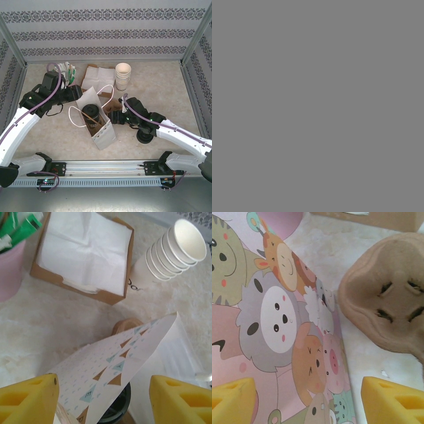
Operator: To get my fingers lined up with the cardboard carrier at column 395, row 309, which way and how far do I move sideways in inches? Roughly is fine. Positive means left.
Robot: -4
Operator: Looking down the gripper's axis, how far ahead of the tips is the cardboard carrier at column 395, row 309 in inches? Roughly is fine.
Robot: 4
